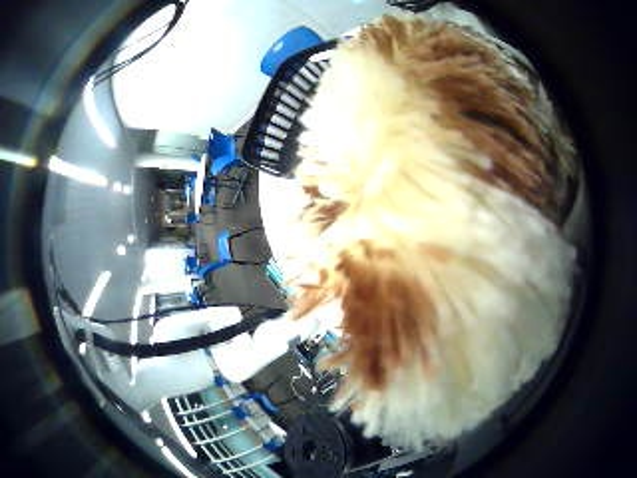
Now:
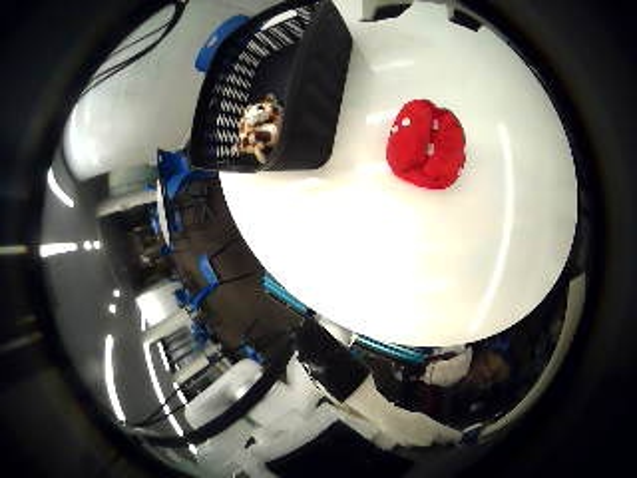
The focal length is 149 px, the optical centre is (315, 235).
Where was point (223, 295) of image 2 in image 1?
[229, 273]
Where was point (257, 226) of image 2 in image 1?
[277, 216]
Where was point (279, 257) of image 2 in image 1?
[285, 245]
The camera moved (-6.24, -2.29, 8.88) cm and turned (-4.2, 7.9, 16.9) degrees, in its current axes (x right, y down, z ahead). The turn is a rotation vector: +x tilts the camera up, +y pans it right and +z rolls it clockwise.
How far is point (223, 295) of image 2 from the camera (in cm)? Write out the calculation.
Same point in image 1: (229, 273)
Lens distortion: too large to triangulate
Depth ≈ 275.5 cm
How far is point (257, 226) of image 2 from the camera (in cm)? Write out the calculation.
Same point in image 1: (277, 216)
Lens distortion: small
With the camera's turn undone = (277, 216) rotated by (4.2, -7.9, -16.9) degrees = (248, 219)
Shift in x = 248 − 257 = -9 px, too small to triangulate
Depth ≈ 37.7 cm
